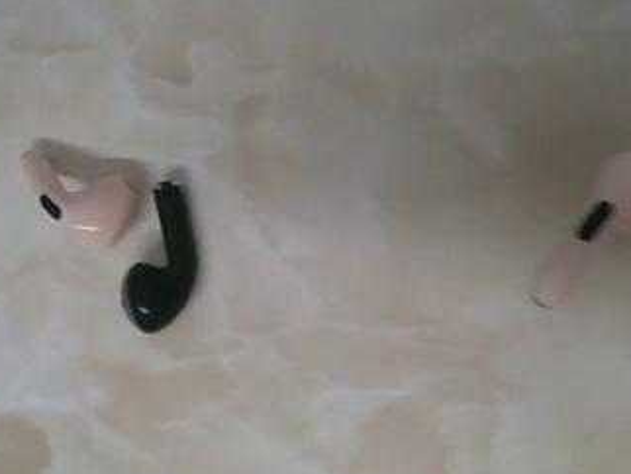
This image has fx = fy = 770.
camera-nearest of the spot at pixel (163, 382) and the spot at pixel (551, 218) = spot at pixel (551, 218)
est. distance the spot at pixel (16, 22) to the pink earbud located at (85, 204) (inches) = 2.0
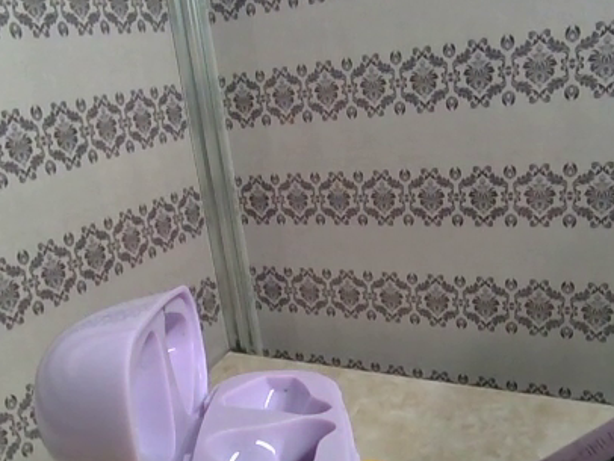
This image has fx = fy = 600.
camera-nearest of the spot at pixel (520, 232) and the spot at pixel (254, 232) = spot at pixel (520, 232)
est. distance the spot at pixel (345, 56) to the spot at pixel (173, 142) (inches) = 9.7
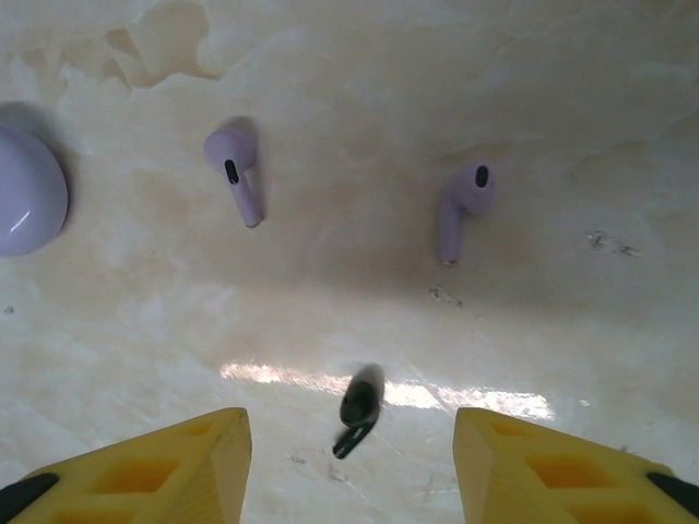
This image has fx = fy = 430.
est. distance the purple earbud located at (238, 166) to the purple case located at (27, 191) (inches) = 3.0
